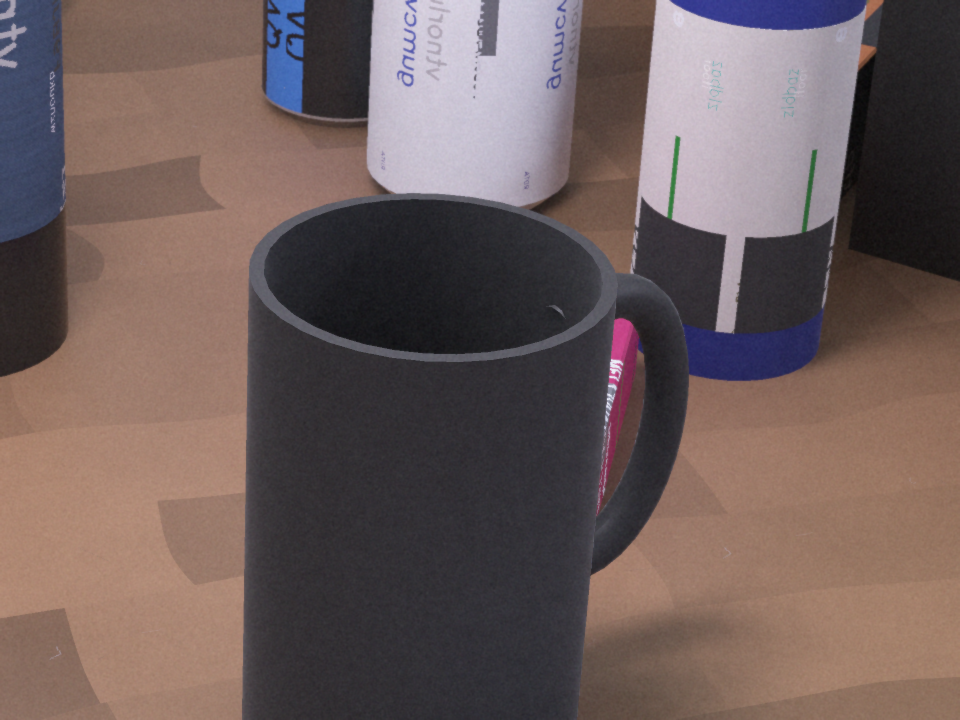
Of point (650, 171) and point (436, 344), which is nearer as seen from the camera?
point (436, 344)

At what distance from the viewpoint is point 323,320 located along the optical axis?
1.778ft

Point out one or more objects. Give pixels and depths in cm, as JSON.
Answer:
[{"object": "mug", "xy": [437, 459], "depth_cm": 48.7}]

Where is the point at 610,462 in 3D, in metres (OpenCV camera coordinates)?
(0.034, 0.026, 0.656)

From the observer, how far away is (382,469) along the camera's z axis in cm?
48.9

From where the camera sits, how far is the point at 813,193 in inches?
26.90

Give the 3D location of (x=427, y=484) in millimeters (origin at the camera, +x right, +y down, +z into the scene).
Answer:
(-10, 24, 489)

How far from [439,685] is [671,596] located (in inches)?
4.39

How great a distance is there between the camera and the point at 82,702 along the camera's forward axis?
560 mm

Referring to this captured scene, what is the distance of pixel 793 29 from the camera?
65.5cm

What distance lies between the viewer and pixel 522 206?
2.567 feet

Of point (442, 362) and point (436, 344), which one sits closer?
point (442, 362)

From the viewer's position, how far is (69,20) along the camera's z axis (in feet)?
2.980

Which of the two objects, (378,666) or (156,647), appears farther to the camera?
(156,647)

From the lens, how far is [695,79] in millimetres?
668

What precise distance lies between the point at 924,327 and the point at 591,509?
245 mm

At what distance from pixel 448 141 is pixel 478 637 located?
0.934 feet

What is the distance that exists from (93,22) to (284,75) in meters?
0.108
